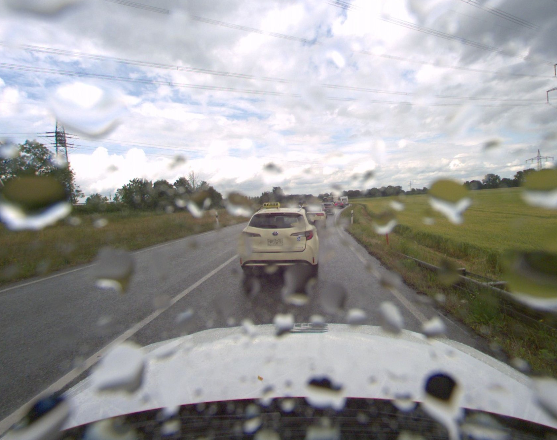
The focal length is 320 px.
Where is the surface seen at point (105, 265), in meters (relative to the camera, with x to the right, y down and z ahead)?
(-4.59, 1.17, 8.96)

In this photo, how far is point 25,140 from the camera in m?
51.5

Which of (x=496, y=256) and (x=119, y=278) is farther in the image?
(x=496, y=256)

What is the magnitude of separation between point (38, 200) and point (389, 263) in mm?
58654

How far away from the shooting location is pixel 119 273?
7.83 meters

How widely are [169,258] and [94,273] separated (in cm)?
215

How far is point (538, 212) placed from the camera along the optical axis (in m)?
29.0

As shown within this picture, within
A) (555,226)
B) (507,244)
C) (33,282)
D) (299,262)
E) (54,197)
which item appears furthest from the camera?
(54,197)

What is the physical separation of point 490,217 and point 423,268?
24283 millimetres

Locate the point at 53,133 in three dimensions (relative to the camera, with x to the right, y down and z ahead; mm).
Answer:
(-43488, -16769, 64213)

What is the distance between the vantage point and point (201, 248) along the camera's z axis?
38.4ft

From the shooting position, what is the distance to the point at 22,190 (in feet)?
165

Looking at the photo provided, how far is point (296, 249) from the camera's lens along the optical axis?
6437 mm

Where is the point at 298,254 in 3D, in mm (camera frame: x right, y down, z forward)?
(410, 670, 6365)

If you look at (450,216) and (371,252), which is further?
(450,216)

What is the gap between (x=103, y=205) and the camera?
7366 cm

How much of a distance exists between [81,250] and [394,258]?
40.0 feet

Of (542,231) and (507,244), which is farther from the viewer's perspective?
(542,231)

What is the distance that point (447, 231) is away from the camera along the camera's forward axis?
1758cm

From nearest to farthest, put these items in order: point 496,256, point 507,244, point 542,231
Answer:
1. point 496,256
2. point 507,244
3. point 542,231

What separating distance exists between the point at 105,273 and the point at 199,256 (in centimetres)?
263

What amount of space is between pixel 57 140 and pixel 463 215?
78.7 meters

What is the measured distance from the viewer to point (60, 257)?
11.1 m
